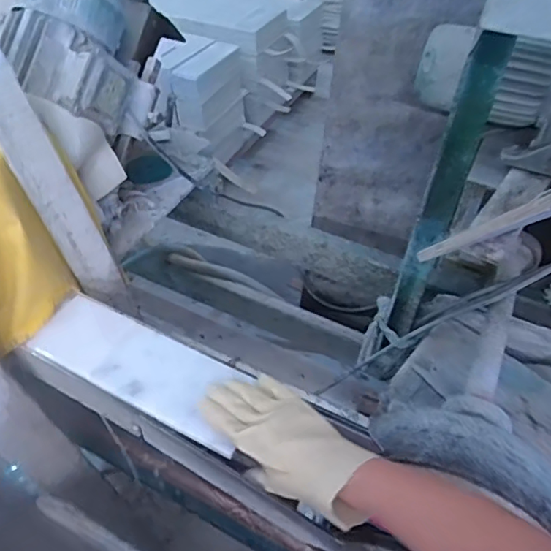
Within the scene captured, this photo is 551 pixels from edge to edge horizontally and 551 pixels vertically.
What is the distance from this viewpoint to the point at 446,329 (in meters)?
1.128

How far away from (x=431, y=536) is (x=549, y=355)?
2.547 ft

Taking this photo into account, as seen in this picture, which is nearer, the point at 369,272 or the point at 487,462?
the point at 487,462

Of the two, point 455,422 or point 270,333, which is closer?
point 455,422

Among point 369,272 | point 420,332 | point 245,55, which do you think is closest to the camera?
point 420,332

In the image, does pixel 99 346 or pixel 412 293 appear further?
pixel 412 293

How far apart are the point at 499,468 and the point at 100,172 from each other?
2.149 feet

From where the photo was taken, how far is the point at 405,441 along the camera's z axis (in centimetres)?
68.7

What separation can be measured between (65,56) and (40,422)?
1.652 feet

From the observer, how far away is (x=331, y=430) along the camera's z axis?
567 millimetres

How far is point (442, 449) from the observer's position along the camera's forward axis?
2.171 ft

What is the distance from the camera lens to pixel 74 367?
66.9cm

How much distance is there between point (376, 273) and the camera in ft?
4.161

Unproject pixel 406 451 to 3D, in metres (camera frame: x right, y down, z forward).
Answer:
(0.156, 0.210, 0.672)

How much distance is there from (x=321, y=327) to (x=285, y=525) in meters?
0.926

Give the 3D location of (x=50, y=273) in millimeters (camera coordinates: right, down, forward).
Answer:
(-310, -3, 718)

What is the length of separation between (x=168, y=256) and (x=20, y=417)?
39.55 inches

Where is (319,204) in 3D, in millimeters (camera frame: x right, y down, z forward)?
(121, -199, 1488)

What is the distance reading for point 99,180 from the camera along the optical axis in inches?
31.20

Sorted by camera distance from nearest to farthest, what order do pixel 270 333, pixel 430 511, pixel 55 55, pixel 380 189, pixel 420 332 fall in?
1. pixel 430 511
2. pixel 55 55
3. pixel 420 332
4. pixel 380 189
5. pixel 270 333

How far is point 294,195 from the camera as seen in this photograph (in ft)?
7.220

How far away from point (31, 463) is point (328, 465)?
16.86 inches

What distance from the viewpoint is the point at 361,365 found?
1.208 meters
